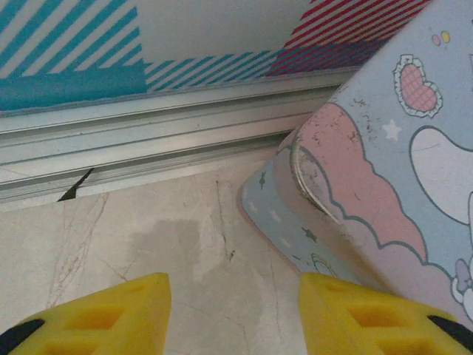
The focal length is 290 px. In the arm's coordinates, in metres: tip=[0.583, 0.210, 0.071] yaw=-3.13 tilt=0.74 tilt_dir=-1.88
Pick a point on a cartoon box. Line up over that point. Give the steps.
Cartoon box: pixel (384, 170)
Going straight down, the gripper lands at: (208, 276)
Error right in the picture ≈ 0.029 m
Error up in the picture ≈ 0.032 m
Picture right, in the arm's axes = (cos(yaw), sin(yaw)) = (cos(-3.13), sin(-3.13)) = (-1.000, -0.012)
Picture up, in the arm's axes = (-sin(yaw), cos(yaw)) = (0.012, -1.000)
Move = error right × picture right + error up × picture up = 0.029 × (-1.000, -0.012) + 0.032 × (0.012, -1.000) = (-0.029, -0.032) m
New position = tip + move = (0.583, 0.210) + (-0.029, -0.032) = (0.554, 0.178) m
Distance to move = √((-0.029)² + (-0.032)²) = 0.043 m
Lined up already (within 0.02 m)? 0.043 ≥ 0.02, so no
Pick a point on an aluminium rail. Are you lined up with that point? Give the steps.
Aluminium rail: pixel (148, 133)
Going straight down, the gripper lands at: (208, 276)
Error right in the picture ≈ -0.032 m
Error up in the picture ≈ 0.078 m
Picture right, in the arm's axes = (cos(yaw), sin(yaw)) = (cos(-3.13), sin(-3.13)) = (-1.000, -0.012)
Picture up, in the arm's axes = (-sin(yaw), cos(yaw)) = (0.012, -1.000)
Move = error right × picture right + error up × picture up = -0.032 × (-1.000, -0.012) + 0.078 × (0.012, -1.000) = (0.033, -0.078) m
New position = tip + move = (0.583, 0.210) + (0.033, -0.078) = (0.616, 0.132) m
Distance to move = √(0.033² + (-0.078)²) = 0.085 m
Lined up (within 0.02 m)? 0.085 ≥ 0.02, so no
